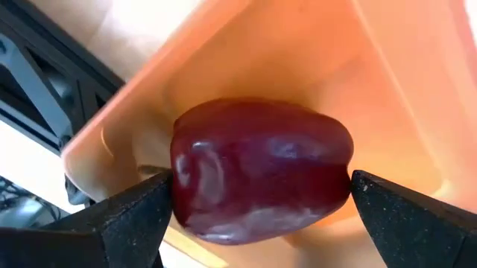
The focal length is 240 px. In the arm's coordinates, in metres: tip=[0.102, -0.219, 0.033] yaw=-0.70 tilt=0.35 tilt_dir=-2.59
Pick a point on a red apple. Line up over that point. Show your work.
Red apple: at (261, 167)
Spot straight below the gripper: (263, 178)
Offset right in the picture ≈ -0.001 m
Offset up in the picture ≈ 0.016 m
Picture right, in the arm's axes = (cos(yaw), sin(yaw)) = (cos(-0.70), sin(-0.70)) = (0.765, -0.644)
Picture up, in the arm's axes = (-sin(yaw), cos(yaw)) = (0.644, 0.765)
Move = offset right · picture right + offset up · picture up = -0.001 · (0.765, -0.644) + 0.016 · (0.644, 0.765) = (0.010, 0.013) m
New position = tip + move = (0.102, -0.219) + (0.010, 0.013) = (0.112, -0.206) m
Distance to move = √(0.010² + 0.013²) = 0.016 m
Lined up already (within 0.02 m)? 0.016 < 0.02, so yes
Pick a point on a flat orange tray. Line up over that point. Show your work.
Flat orange tray: at (358, 68)
Spot straight below the gripper: (263, 178)
Offset right in the picture ≈ 0.047 m
Offset up in the picture ≈ 0.031 m
Picture right, in the arm's axes = (cos(yaw), sin(yaw)) = (cos(-0.70), sin(-0.70)) = (0.765, -0.644)
Picture up, in the arm's axes = (-sin(yaw), cos(yaw)) = (0.644, 0.765)
Move = offset right · picture right + offset up · picture up = 0.047 · (0.765, -0.644) + 0.031 · (0.644, 0.765) = (0.056, -0.007) m
New position = tip + move = (0.102, -0.219) + (0.056, -0.007) = (0.158, -0.226) m
Distance to move = √(0.056² + (-0.007)²) = 0.056 m
Lined up already (within 0.02 m)? 0.056 ≥ 0.02, so no
